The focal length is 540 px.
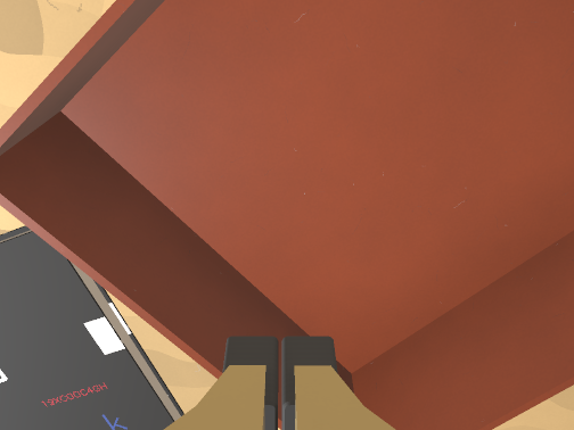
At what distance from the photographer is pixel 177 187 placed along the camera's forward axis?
0.616 ft

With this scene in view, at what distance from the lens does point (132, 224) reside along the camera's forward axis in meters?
0.167

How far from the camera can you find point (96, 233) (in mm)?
150

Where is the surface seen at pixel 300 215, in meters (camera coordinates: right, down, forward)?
(0.005, 0.000, 0.193)

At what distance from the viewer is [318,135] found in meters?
0.179

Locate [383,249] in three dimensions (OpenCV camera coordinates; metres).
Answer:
(0.035, 0.013, 0.199)

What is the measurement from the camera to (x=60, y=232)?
139 mm

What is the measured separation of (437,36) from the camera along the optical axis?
6.47 inches

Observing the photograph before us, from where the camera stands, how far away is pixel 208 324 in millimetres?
166

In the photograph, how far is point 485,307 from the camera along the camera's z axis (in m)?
0.199
